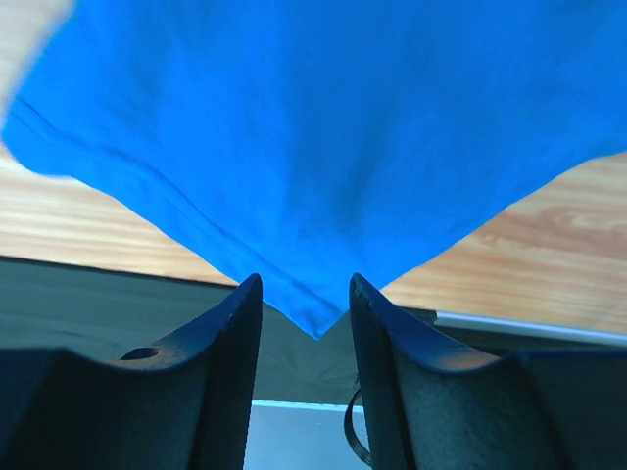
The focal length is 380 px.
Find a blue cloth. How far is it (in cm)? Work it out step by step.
Pixel: (310, 142)
Endpoints: (30, 168), (568, 168)
Apparent span = 568 - 30 = 538 px
Physical span ≈ 20.2 cm
Depth = focal length * physical span / apparent span = 380 * 20.2 / 538 = 14.3 cm
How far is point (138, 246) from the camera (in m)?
0.169
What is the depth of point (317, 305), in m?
0.195
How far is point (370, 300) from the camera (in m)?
0.113
